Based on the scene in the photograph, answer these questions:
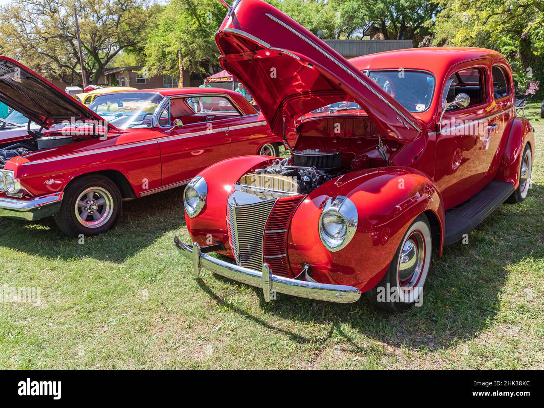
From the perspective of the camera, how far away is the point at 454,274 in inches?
146

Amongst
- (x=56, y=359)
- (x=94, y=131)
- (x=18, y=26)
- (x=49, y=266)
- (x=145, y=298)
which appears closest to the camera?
(x=56, y=359)

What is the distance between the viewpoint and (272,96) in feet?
12.7

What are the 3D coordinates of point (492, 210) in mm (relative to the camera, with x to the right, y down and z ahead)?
(2340, 70, 4219)

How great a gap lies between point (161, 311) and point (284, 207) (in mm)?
1417

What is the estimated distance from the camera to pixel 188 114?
21.2ft

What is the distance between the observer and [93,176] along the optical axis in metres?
4.99

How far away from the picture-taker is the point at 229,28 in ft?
9.21

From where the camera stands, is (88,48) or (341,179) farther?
(88,48)

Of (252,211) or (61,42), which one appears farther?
(61,42)

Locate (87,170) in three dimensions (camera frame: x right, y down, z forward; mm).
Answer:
(-2253, -414, 4866)

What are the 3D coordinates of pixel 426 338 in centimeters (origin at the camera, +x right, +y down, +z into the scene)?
(114, 99, 292)

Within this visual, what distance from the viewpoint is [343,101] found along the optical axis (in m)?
3.78

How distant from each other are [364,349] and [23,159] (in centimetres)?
413

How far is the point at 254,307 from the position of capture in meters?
3.39

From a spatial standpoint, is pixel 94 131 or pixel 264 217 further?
pixel 94 131

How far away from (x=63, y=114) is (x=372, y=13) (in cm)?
3690

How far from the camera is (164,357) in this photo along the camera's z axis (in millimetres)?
2859

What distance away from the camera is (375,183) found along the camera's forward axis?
115 inches

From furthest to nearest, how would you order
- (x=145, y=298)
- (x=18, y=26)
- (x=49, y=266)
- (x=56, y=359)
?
(x=18, y=26)
(x=49, y=266)
(x=145, y=298)
(x=56, y=359)

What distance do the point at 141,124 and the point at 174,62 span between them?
93.9ft

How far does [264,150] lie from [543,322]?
5253mm

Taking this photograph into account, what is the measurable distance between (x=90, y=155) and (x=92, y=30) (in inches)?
1270
